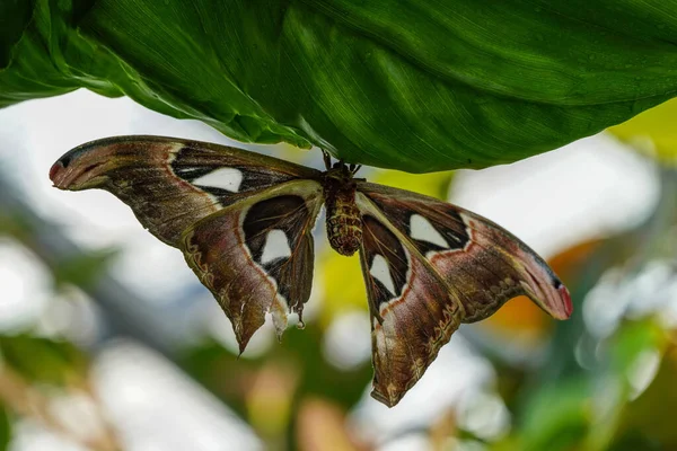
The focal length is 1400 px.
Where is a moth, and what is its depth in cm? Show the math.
Pixel: (275, 240)
Edges: (54, 164), (564, 317)
Apparent size = sqrt((564 - 54)^2 + (317 - 164)^2) = 532 px
Physical size: about 21.0 cm
Depth = focal length * physical size / apparent size = 1400 * 21.0 / 532 = 55.3 cm
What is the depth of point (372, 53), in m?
0.469
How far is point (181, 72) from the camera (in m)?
0.486
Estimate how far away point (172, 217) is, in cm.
53.0
